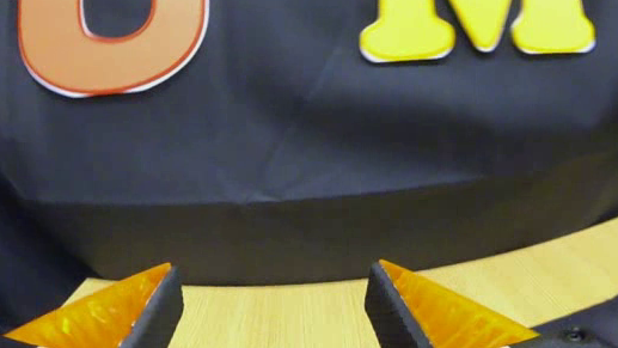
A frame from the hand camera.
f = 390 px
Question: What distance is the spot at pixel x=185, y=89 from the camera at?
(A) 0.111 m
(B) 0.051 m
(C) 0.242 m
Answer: C

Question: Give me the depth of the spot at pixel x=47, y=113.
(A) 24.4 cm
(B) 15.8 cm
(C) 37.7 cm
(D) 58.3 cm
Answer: A

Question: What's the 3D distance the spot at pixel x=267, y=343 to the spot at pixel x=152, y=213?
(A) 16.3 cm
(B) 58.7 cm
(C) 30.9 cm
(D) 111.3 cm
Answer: A

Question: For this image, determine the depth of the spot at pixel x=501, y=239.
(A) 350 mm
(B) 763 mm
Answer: A

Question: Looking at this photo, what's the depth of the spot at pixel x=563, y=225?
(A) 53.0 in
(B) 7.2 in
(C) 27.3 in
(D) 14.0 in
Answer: D

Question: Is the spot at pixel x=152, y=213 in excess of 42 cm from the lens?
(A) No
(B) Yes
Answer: A

